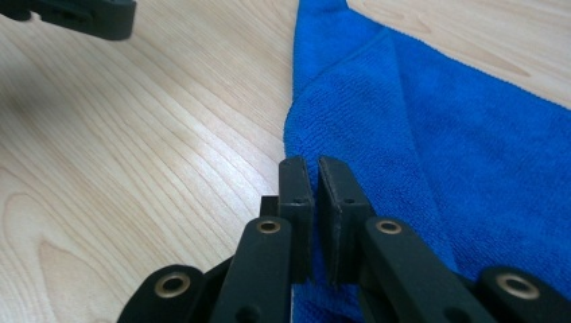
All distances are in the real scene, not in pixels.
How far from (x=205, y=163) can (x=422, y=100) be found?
0.14 metres

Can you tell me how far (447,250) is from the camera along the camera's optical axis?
0.406 ft

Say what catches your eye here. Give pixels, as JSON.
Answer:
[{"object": "cloth", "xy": [431, 175]}]

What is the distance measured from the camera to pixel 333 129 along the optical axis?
136 millimetres

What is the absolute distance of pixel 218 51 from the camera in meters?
0.23

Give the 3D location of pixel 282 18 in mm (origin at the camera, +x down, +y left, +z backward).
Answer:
(-119, 2, -242)

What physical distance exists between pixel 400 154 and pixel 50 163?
209mm

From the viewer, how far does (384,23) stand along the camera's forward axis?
230 mm

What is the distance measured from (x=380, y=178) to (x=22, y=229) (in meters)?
0.19

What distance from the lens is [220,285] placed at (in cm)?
6.0

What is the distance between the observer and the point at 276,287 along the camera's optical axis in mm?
50

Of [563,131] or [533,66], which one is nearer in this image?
[563,131]

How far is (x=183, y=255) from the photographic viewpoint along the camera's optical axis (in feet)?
0.49

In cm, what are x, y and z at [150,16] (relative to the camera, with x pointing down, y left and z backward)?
(-12.8, 11.9, -25.7)

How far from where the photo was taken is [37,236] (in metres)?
0.16

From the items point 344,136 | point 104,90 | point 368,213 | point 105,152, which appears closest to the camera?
point 368,213

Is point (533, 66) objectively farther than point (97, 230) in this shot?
Yes

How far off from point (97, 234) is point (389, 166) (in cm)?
15.6
